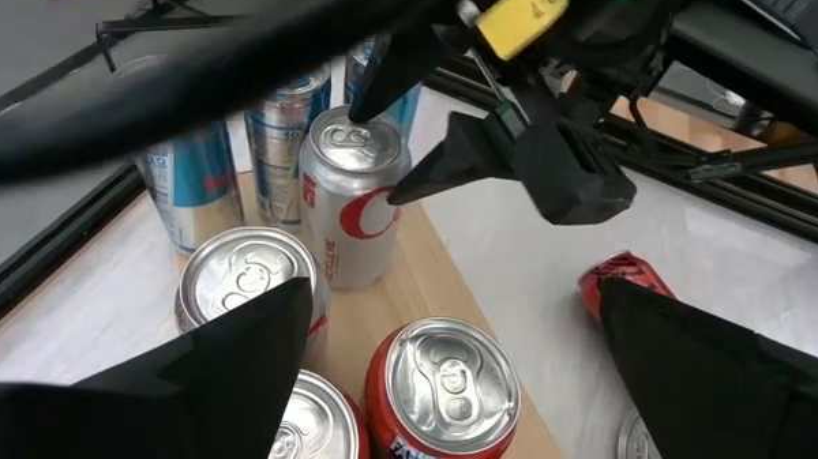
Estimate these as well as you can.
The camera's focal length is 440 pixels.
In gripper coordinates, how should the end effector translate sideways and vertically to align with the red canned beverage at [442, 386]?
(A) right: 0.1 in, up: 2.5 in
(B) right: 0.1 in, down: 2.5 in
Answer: (B) right: 0.1 in, down: 2.5 in
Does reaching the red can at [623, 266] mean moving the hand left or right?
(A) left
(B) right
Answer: (B) right
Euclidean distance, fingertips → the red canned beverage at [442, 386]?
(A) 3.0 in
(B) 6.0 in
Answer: (A) 3.0 in
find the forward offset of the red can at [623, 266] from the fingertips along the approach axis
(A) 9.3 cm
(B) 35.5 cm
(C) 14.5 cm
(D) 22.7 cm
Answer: (D) 22.7 cm
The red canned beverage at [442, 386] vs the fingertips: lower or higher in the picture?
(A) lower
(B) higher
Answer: (A) lower
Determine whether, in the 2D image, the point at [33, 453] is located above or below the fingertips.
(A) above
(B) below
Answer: (B) below
